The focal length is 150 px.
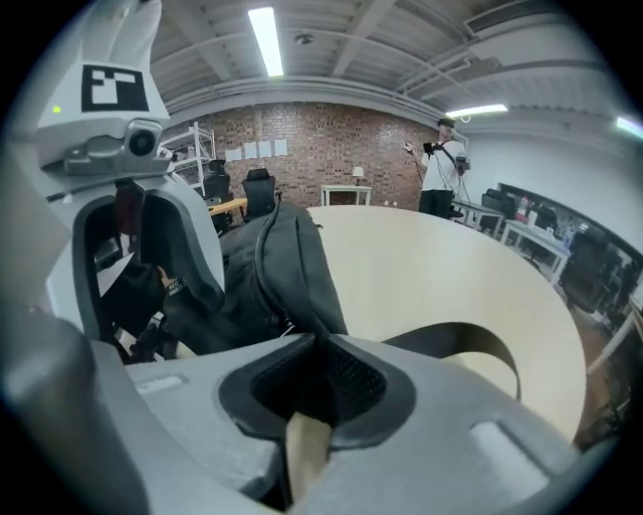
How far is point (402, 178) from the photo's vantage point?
296.0 centimetres

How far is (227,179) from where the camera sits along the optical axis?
154.2 centimetres

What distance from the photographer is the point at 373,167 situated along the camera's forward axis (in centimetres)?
276.7

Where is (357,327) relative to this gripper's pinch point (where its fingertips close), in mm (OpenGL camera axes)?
(44, -23, -49)

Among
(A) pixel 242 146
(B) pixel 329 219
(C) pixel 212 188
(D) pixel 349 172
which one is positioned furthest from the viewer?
(D) pixel 349 172

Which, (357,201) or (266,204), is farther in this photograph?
(357,201)

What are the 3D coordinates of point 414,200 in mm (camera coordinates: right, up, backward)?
(2234, 1430, -3275)

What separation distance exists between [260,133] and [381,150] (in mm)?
2343

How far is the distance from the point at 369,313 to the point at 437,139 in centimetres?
460.0

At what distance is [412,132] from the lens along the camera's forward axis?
243.9cm

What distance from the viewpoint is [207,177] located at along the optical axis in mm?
1357

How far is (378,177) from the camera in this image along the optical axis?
9.461 ft

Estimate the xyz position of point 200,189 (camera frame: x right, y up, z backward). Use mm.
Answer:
(-2018, 1128, -1939)

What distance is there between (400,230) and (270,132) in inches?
116.98

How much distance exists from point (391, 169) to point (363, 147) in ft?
2.59

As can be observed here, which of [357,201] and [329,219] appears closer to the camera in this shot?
[329,219]

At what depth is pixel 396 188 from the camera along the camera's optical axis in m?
3.07

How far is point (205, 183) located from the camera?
138.3 cm

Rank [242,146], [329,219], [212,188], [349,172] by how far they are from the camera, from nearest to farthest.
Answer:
[329,219] → [212,188] → [242,146] → [349,172]

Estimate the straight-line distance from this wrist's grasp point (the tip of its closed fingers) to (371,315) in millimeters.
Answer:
91

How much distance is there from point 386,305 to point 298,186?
2.98 metres

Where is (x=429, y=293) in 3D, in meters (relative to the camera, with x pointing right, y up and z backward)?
(0.158, -0.052, -0.197)

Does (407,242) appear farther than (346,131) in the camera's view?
No

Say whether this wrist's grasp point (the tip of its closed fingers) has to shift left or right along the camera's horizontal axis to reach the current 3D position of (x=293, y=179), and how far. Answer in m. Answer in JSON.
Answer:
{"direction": "left", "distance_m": 0.561}

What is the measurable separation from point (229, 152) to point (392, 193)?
342.6 centimetres

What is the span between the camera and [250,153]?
2.24 m
